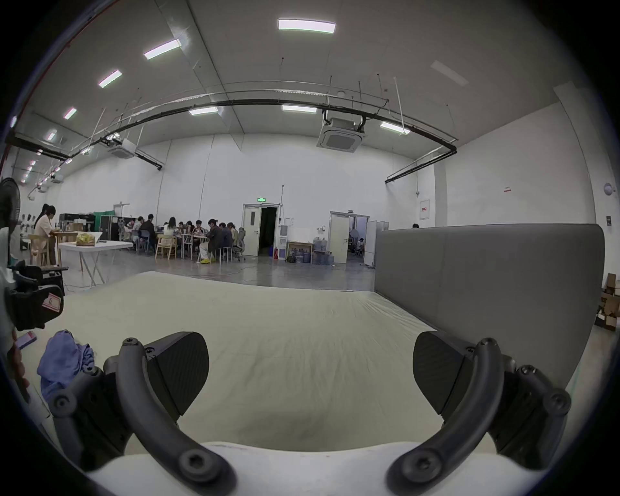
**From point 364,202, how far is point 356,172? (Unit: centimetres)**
Approximately 139.2 centimetres.

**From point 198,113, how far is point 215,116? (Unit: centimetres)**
Approximately 75.6 centimetres.

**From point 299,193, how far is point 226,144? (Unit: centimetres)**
Approximately 403.9 centimetres.

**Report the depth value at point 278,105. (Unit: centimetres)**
Depth: 509.4 centimetres.

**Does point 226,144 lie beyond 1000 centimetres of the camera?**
No.

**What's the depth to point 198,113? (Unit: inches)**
Somewhere near 182.0 inches.

